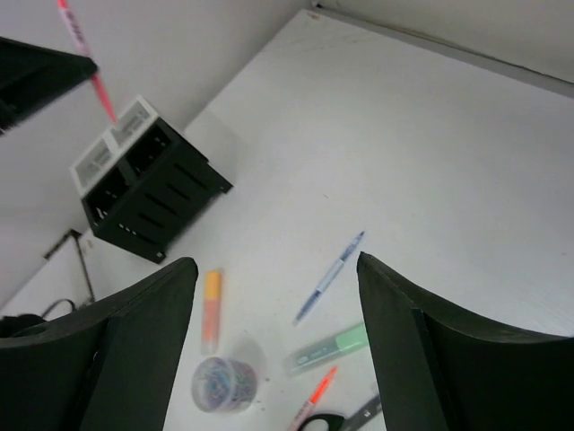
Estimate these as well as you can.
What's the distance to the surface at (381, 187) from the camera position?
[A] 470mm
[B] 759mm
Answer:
A
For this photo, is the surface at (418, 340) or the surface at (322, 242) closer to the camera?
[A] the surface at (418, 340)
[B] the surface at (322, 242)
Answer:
A
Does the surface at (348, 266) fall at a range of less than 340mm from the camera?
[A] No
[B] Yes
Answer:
A
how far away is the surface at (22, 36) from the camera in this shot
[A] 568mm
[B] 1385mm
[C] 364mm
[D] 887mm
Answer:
A
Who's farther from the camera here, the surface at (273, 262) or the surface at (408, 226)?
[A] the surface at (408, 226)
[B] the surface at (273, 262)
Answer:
B
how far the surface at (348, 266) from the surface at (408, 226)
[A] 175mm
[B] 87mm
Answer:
B
